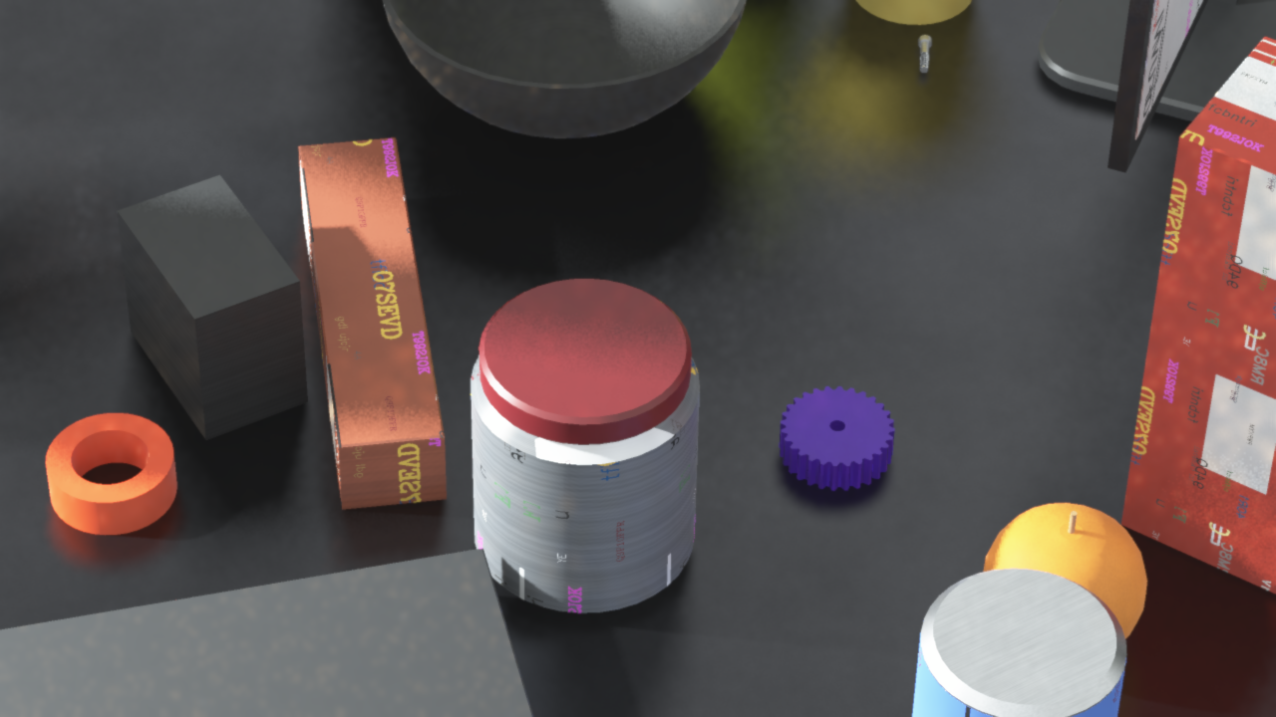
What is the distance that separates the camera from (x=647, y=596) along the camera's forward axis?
1460mm

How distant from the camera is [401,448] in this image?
4.865ft

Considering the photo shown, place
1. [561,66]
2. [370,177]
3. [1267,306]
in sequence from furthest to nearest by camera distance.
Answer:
[561,66]
[370,177]
[1267,306]

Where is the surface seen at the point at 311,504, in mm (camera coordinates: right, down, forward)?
(-135, 60, 1505)

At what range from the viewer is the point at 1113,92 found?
169.7 cm

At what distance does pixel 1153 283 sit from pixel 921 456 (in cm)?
15.5

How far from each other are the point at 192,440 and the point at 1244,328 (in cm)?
44.3

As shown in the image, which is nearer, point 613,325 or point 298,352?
point 613,325

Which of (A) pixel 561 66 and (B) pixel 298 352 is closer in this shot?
(B) pixel 298 352

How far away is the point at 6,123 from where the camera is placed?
5.512 feet

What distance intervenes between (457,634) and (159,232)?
0.760 feet

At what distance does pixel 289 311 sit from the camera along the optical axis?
59.41 inches

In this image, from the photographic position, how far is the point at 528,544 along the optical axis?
4.710ft

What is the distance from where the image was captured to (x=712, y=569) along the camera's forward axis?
148.1 cm

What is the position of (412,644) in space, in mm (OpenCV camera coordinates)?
(-88, 111, 1412)

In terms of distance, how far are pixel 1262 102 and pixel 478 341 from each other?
37.8 centimetres

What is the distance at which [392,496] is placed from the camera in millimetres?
1501

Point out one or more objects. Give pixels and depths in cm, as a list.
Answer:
- bolt (924,52): 172.0 cm
